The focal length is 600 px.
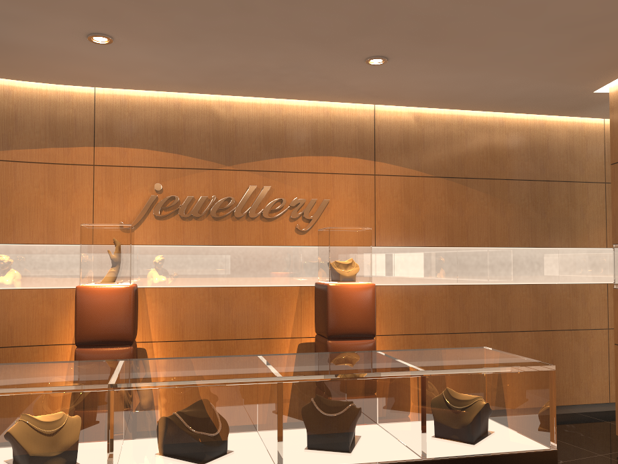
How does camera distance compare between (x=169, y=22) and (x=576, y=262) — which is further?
(x=576, y=262)

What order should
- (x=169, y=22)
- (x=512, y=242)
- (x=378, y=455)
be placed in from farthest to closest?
(x=512, y=242) > (x=169, y=22) > (x=378, y=455)

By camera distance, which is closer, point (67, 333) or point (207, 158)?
point (67, 333)

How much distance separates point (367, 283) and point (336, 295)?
12.6 inches

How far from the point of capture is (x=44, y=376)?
2.38 m

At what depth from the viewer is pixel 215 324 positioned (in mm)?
5762

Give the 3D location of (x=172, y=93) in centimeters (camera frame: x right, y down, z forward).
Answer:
(-132, -135, 579)

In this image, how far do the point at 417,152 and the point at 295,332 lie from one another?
2.28m

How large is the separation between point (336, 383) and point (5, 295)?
400cm

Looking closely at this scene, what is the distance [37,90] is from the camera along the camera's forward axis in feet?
17.9

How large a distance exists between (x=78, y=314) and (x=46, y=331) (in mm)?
897

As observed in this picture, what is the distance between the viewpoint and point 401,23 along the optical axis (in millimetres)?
4090

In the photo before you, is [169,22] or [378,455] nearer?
[378,455]

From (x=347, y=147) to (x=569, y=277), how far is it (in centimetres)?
292

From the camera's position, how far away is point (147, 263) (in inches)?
222

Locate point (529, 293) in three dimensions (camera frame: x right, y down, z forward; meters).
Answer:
(2.42, 0.67, 6.57)

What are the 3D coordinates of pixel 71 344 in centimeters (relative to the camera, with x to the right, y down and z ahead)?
(-219, 103, 545)

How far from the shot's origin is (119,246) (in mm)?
4855

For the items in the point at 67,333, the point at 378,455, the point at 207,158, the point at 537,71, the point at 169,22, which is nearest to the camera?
the point at 378,455

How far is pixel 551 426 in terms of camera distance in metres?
2.65

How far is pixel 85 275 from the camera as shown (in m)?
4.78

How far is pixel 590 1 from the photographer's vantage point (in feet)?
12.3

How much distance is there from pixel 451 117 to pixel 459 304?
2.02m
